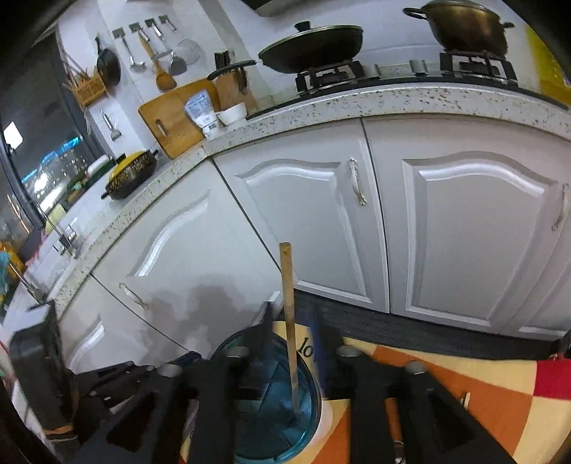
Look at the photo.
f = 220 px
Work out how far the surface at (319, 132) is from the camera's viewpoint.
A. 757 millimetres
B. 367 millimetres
B
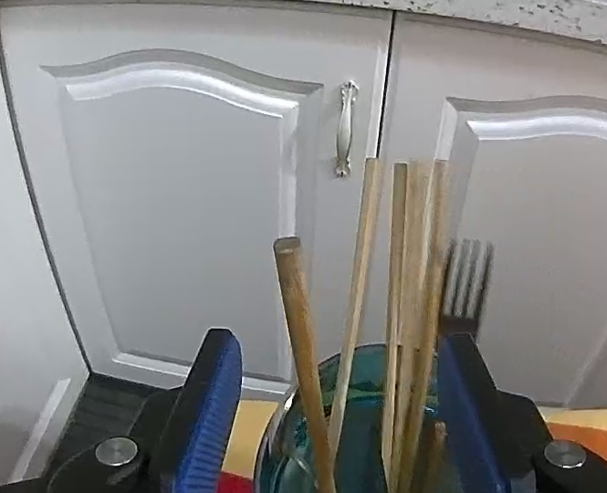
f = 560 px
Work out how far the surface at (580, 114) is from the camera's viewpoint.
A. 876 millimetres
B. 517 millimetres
B
